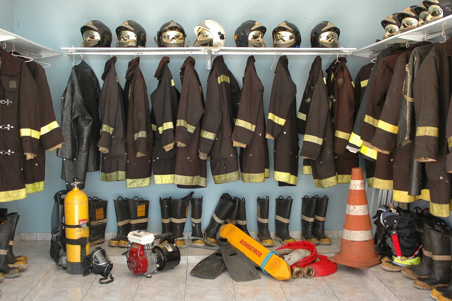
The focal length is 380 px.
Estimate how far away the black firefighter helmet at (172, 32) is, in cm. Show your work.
Edge pixels: (154, 36), (186, 36)
Actual size ≈ 32.2 cm
Size in the image = 186 - 154 = 32 px
Distance from the camera = focal length · actual size / size in the image = 380 · 32.2 / 32 = 382.4 cm
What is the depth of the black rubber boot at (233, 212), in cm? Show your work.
Edge pixels: (235, 196), (231, 223)
Actual size ≈ 29.6 cm
Size in the image = √((235 - 231)² + (223 - 196)²) = 27 px
Distance from the camera = focal length · actual size / size in the image = 380 · 29.6 / 27 = 416.6 cm
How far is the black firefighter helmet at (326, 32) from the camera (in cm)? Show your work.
Edge pixels: (310, 33), (340, 33)
Actual size ≈ 30.3 cm
Size in the image = 340 - 310 = 30 px
Distance from the camera = focal length · actual size / size in the image = 380 · 30.3 / 30 = 383.8 cm
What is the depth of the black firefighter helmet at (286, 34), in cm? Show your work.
Edge pixels: (272, 34), (300, 34)
Actual size ≈ 29.2 cm
Size in the image = 300 - 272 = 28 px
Distance from the camera = focal length · actual size / size in the image = 380 · 29.2 / 28 = 396.3 cm
